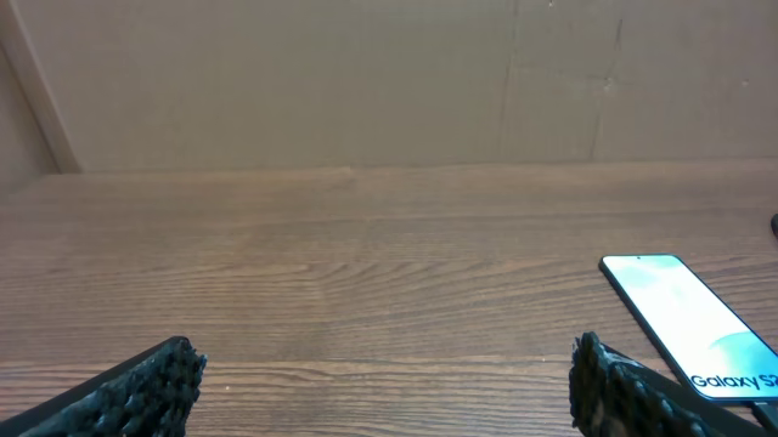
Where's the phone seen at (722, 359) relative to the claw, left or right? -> right
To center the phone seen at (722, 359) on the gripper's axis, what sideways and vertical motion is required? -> Right by 239 mm and down by 142 mm.
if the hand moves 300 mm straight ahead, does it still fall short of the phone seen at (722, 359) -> No.
